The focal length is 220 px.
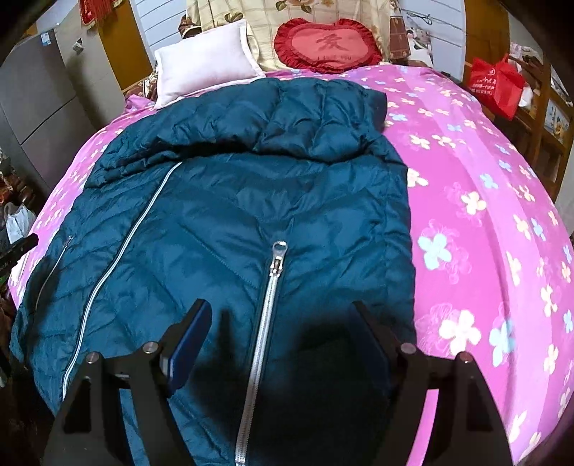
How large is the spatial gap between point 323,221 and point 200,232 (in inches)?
3.94

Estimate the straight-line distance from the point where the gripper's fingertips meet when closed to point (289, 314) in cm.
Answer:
1.1

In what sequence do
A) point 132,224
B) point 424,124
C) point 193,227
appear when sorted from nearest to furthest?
point 193,227, point 132,224, point 424,124

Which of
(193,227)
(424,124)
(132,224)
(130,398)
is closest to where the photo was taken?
(130,398)

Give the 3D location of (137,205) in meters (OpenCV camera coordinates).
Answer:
(-0.175, -0.049, 0.232)

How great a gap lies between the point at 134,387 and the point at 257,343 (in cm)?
8.7

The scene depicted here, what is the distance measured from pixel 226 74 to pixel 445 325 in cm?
88.3

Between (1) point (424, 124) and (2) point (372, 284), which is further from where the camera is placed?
(1) point (424, 124)

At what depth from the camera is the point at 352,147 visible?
19.6 cm

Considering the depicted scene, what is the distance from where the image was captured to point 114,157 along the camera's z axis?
291 mm

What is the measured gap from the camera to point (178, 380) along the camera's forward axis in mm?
65

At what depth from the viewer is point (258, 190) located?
194mm

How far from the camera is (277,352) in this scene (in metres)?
0.121

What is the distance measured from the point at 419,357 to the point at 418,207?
177mm

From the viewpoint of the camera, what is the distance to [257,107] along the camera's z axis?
0.778 feet

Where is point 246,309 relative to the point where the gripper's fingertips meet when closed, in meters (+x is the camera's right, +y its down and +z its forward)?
(-0.021, 0.006, 0.010)

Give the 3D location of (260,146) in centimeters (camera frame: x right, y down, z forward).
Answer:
(-1.8, -10.8, 22.4)

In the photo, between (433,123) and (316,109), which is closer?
(316,109)

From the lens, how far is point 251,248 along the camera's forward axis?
0.164 meters

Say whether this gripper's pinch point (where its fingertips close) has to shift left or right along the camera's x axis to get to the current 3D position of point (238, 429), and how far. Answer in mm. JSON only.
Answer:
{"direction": "left", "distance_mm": 24}

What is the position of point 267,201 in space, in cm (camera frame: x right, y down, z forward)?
(-0.8, -3.7, 18.6)

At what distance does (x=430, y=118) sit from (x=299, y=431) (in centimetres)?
51.3

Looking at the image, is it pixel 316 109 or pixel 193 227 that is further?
pixel 316 109

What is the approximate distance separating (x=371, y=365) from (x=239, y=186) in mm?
180

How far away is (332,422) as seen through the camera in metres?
0.089

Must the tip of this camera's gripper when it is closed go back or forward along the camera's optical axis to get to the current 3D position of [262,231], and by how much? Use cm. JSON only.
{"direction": "forward", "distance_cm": 4.2}

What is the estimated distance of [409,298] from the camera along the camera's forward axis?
12.3 centimetres
